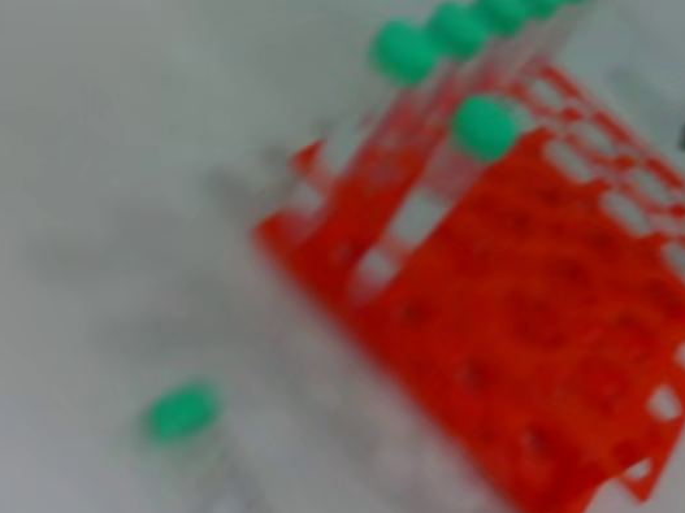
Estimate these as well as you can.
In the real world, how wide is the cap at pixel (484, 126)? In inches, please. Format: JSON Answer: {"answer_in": 0.8}
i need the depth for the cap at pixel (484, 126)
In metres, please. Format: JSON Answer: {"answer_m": 0.244}
